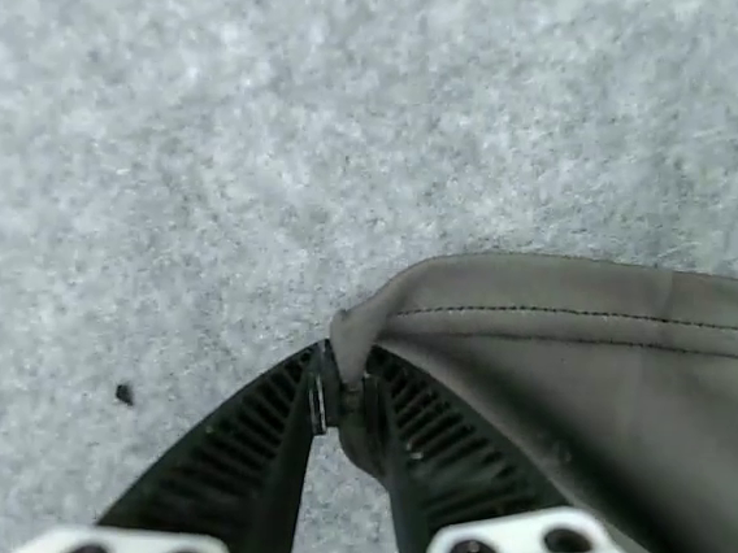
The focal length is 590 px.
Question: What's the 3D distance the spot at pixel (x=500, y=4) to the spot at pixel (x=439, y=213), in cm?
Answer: 4.5

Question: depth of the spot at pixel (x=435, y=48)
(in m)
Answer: 0.123

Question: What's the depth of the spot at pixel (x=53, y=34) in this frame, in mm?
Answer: 120

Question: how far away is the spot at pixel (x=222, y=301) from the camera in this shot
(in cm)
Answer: 14.1

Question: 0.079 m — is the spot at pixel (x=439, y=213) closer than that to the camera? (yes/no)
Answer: no

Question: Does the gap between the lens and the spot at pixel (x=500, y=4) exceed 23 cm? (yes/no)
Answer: no

